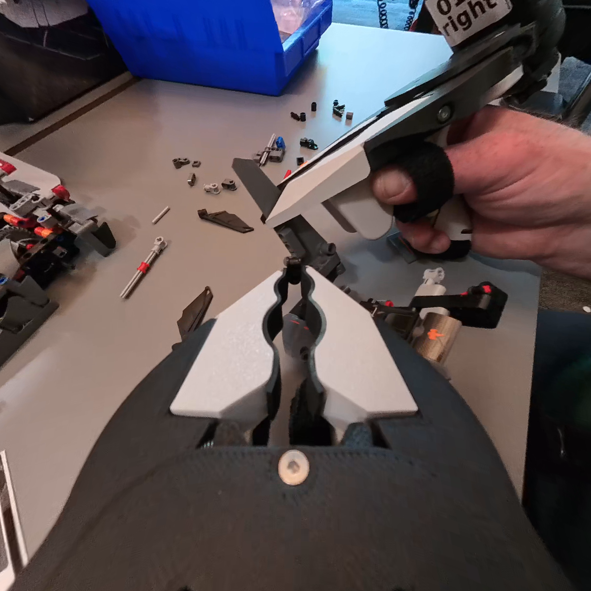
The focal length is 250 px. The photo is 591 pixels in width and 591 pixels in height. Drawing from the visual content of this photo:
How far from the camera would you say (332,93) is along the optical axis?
35.7 centimetres

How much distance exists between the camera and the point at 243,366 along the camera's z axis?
2.96 inches

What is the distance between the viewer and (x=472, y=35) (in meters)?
0.144

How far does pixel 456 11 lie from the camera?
14.0cm

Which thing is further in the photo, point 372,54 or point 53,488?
point 372,54

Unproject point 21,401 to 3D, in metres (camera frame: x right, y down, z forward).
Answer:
(-0.186, 0.072, 0.169)

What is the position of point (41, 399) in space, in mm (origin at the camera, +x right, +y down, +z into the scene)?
(-173, 71, 169)

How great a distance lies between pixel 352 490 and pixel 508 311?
8.07 inches

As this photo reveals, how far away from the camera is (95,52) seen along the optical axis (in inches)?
14.90

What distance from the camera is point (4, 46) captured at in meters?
0.304

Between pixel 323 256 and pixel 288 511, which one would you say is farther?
pixel 323 256

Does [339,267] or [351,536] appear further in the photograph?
[339,267]

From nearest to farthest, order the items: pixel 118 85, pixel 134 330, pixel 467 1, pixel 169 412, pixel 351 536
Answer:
pixel 351 536 < pixel 169 412 < pixel 467 1 < pixel 134 330 < pixel 118 85

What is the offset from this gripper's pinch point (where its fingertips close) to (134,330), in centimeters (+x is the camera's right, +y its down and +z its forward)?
(-12.4, 4.2, 3.9)

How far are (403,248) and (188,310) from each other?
0.187m

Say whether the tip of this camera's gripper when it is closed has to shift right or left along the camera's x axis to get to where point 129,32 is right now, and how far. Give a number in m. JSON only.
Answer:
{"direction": "left", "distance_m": 0.235}

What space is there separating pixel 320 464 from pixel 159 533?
2.9cm

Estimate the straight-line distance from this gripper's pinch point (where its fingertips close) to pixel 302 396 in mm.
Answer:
81

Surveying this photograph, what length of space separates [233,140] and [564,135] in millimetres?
304

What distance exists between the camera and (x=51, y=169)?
0.296 meters

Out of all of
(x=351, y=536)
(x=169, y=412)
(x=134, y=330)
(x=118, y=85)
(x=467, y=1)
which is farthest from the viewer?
(x=118, y=85)

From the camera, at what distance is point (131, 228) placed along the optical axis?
0.800ft

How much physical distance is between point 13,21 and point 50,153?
0.161 metres

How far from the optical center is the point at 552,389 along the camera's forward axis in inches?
6.63

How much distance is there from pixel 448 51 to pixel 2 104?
0.663 meters

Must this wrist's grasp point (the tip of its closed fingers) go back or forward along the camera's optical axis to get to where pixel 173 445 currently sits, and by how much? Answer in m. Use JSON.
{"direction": "back", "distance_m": 0.095}

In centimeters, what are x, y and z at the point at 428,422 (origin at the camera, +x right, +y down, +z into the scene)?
(3.3, 3.1, 6.1)
